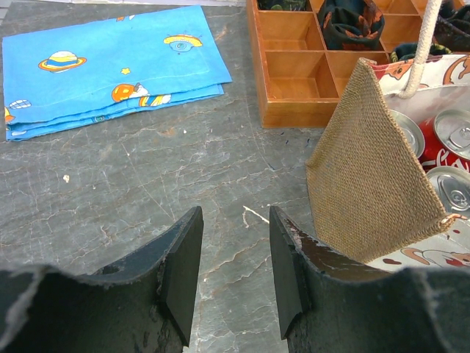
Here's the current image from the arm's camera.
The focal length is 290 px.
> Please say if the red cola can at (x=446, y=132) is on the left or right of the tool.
right
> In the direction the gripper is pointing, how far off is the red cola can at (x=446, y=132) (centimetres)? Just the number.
9.6
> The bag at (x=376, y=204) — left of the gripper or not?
no
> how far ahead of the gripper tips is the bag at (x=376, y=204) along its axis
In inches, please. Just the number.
1.5
